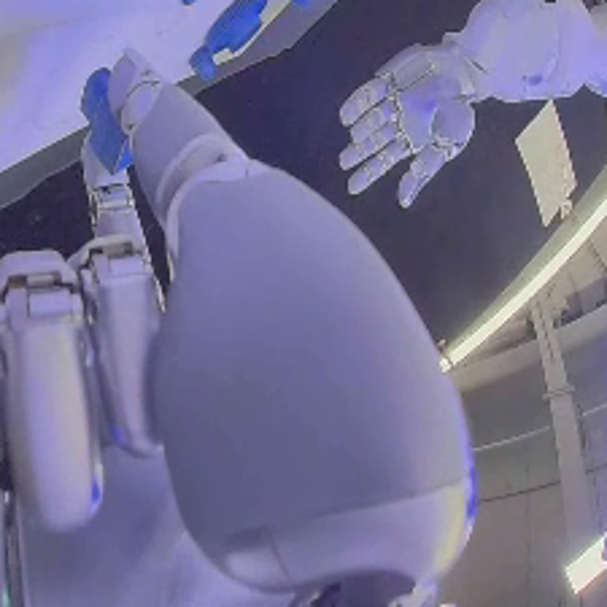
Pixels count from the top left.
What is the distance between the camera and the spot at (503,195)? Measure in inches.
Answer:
46.9 in from the camera.
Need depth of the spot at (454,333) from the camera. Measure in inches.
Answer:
That's 52.5 in.
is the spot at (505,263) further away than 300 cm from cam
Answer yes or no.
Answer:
no
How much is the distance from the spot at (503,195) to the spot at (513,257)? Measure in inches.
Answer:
approx 7.9 in
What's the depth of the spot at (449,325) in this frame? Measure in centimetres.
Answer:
It's roughly 132.0 cm from the lens.
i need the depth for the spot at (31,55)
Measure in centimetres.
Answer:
The depth is 9.5 cm.
